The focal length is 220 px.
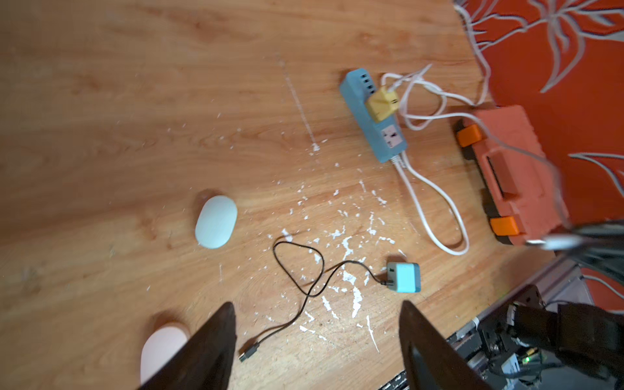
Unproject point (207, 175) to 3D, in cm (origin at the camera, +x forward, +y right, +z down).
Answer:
(29.1, -14.4, -1.6)

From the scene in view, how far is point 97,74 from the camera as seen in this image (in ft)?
0.890

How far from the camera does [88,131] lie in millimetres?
255

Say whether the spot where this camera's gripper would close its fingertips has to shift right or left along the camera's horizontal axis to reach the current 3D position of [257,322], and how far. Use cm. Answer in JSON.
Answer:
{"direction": "left", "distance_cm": 7.3}

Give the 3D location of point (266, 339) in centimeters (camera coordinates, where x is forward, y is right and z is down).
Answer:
(27.4, -6.1, 17.7)

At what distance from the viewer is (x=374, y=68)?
44.9 centimetres

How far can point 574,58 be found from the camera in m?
0.504

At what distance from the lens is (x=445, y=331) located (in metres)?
0.371

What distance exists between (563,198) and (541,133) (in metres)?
0.166

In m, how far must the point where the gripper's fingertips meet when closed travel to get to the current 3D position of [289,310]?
0.223

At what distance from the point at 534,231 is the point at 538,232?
0.59 inches

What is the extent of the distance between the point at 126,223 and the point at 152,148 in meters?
0.089

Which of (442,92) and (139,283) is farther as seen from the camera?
(442,92)

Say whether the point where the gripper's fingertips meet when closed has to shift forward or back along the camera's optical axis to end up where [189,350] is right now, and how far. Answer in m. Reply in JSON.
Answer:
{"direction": "back", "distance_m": 0.027}

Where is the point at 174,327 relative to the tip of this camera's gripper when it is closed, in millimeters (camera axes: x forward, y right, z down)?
(136, -150, 87)

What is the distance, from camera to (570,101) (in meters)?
0.522

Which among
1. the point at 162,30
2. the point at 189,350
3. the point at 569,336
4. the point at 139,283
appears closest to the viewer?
the point at 189,350

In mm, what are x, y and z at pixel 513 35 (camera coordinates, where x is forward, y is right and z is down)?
(589, 535, -387)

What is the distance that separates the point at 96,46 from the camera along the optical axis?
0.277 metres

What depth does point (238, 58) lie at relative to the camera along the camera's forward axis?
345 mm

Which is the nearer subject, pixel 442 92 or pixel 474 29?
pixel 442 92

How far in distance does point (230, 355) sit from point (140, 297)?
8.72 inches

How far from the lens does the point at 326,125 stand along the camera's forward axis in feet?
1.234

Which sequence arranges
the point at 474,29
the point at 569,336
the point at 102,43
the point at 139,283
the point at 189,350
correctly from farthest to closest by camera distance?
the point at 474,29
the point at 569,336
the point at 102,43
the point at 139,283
the point at 189,350

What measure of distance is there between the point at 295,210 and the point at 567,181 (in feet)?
2.315

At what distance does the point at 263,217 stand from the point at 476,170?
0.482 meters

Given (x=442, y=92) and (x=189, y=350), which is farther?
(x=442, y=92)
